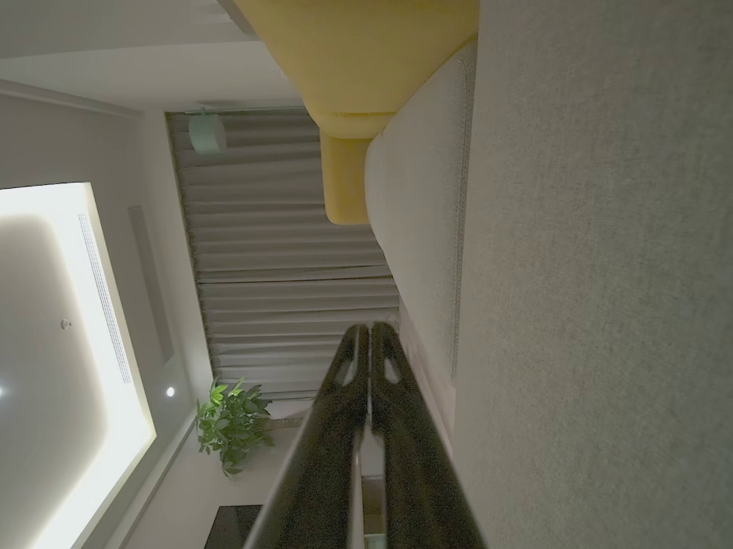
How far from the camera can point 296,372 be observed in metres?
4.221

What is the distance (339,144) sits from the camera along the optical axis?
2.766 meters

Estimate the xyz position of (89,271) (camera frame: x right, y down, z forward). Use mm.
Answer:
(-2082, -24, 2882)

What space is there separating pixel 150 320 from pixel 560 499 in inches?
156.06

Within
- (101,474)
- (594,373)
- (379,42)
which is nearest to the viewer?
(594,373)

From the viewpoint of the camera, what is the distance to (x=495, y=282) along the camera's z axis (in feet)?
0.960

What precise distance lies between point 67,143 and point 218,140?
1.015 meters

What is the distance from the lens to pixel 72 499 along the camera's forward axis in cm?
251.8

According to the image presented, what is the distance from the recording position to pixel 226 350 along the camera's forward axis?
4125 millimetres

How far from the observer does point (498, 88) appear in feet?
0.966

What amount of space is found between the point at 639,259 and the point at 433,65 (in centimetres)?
71.2

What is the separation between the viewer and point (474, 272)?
1.142 ft

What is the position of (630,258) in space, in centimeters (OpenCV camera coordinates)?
(10.7, -0.7, 15.6)

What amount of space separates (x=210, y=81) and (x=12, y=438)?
2400 mm

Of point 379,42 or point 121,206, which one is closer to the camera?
point 379,42

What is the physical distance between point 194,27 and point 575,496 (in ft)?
6.527

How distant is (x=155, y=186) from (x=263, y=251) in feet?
3.694

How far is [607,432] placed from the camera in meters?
0.167

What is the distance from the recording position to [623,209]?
6.29 inches

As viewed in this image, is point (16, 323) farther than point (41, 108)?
No

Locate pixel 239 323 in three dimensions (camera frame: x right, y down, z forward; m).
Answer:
(-1.342, 0.516, 4.056)

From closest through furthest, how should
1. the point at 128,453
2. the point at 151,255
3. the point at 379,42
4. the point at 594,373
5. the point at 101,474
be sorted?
the point at 594,373 → the point at 379,42 → the point at 101,474 → the point at 128,453 → the point at 151,255

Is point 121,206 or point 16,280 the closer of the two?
point 16,280
